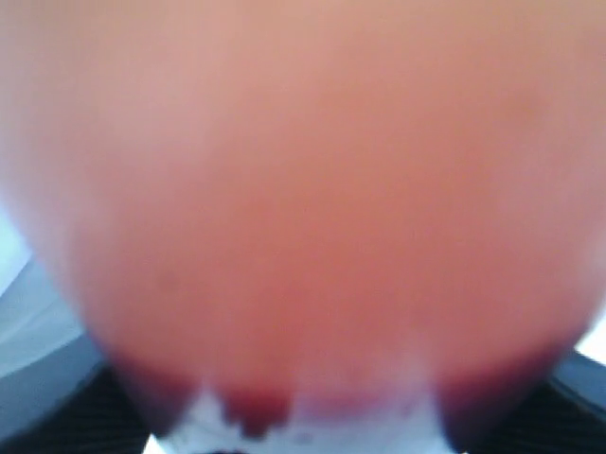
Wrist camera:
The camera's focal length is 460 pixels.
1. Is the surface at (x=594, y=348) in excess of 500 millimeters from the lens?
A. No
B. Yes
A. No
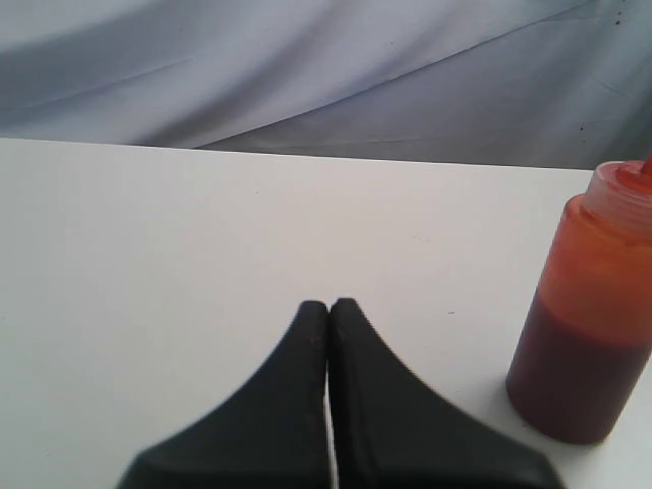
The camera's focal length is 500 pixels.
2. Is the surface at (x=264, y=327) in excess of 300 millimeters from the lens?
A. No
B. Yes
B. Yes
